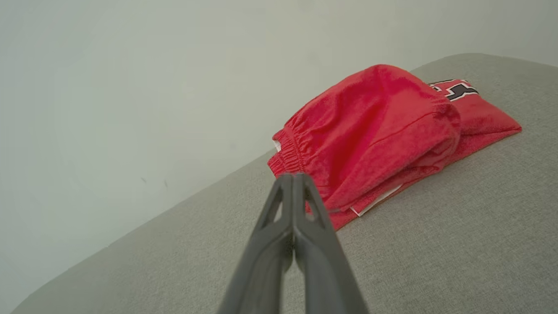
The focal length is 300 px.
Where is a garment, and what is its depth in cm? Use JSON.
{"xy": [380, 131], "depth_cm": 31.1}
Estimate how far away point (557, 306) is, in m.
0.174
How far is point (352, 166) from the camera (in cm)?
32.6
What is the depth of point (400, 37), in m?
0.569
